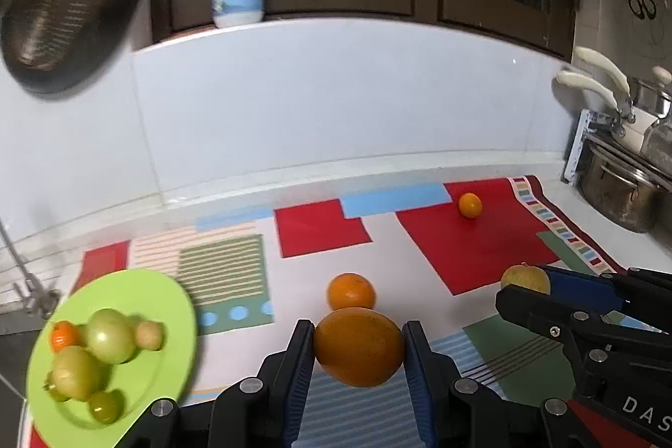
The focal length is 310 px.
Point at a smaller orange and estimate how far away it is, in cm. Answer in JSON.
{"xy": [351, 291], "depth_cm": 24.9}
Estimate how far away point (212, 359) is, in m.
0.224
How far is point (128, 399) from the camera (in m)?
0.175
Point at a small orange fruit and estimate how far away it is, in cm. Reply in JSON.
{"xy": [470, 205], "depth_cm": 38.1}
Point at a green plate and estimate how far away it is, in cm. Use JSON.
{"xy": [173, 311], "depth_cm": 24.1}
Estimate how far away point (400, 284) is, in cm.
30.0
